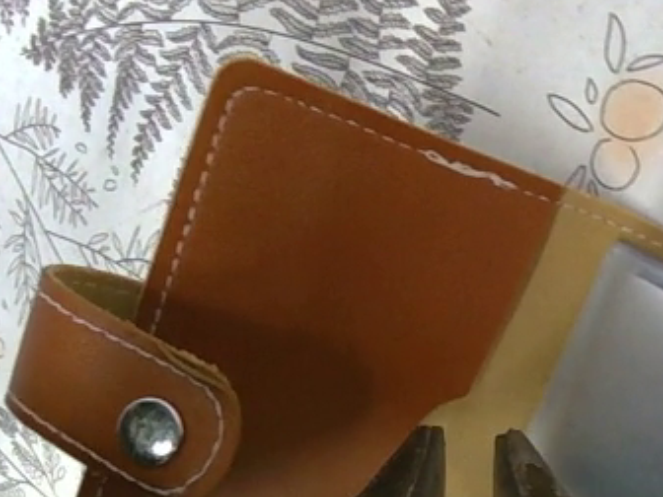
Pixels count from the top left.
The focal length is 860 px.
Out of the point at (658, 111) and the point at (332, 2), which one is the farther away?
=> the point at (332, 2)
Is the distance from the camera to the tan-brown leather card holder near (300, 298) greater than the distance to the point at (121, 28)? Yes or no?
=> no
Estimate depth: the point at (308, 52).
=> 20.1 centimetres
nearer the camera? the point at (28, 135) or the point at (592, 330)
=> the point at (592, 330)
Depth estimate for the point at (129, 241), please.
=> 24.0 centimetres
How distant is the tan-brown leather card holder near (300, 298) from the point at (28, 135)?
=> 16.1 centimetres
